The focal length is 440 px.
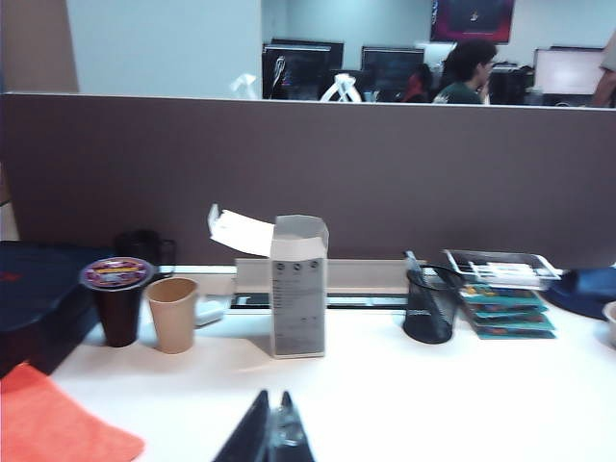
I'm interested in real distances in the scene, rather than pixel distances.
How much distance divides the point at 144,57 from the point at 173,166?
1.431 meters

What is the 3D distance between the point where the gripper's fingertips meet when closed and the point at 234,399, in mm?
514

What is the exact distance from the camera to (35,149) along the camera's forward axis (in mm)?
791

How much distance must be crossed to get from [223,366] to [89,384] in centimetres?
17.6

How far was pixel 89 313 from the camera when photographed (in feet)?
2.284

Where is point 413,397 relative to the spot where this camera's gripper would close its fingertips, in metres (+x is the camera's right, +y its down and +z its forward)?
(0.137, 0.180, 0.483)

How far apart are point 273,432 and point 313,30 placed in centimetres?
424.9

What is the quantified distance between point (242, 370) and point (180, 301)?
130 millimetres

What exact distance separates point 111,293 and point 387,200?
0.501 meters

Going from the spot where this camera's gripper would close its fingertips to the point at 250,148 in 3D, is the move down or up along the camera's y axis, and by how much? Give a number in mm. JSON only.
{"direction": "up", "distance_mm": 191}

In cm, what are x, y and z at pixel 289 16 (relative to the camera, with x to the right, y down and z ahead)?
(-24.0, -191.1, 389.2)

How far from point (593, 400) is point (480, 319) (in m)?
0.193

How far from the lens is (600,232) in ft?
2.896

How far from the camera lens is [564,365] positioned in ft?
2.132

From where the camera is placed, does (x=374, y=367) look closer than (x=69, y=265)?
Yes

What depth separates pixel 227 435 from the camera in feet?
1.679

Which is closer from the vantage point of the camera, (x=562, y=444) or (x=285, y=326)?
(x=562, y=444)

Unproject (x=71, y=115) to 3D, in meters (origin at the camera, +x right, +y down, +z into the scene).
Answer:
(-0.429, -0.204, 0.771)

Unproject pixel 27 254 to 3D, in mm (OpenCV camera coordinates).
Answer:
(-500, 39, 761)

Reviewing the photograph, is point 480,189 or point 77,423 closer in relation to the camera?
point 77,423

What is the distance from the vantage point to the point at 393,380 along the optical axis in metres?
0.608

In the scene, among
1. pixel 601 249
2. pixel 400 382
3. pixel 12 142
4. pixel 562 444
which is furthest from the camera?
pixel 601 249

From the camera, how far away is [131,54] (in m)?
1.962

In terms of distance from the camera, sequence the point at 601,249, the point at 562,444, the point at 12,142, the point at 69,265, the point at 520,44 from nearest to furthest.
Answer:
the point at 562,444 < the point at 69,265 < the point at 12,142 < the point at 601,249 < the point at 520,44

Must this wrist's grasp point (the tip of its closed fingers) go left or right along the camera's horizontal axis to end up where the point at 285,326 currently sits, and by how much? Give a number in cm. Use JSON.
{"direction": "left", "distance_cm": 3.5}

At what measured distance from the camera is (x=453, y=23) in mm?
3577

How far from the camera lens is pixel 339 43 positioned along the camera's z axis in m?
3.817
